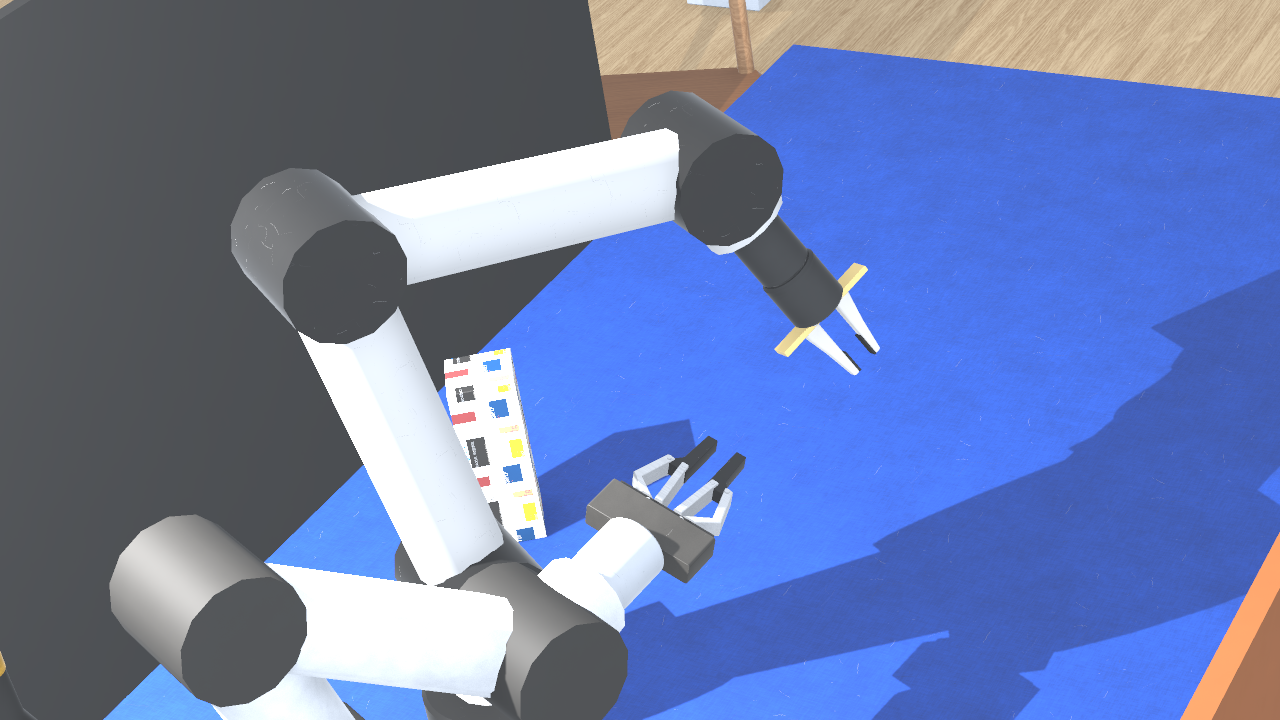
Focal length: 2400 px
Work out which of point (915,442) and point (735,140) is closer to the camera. Point (735,140)
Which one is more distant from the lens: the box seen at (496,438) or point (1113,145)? Point (1113,145)
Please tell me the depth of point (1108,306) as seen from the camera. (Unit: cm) About 262 cm
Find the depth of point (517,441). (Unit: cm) About 235 cm
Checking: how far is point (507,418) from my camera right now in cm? About 233 cm
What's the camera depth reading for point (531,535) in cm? About 241 cm
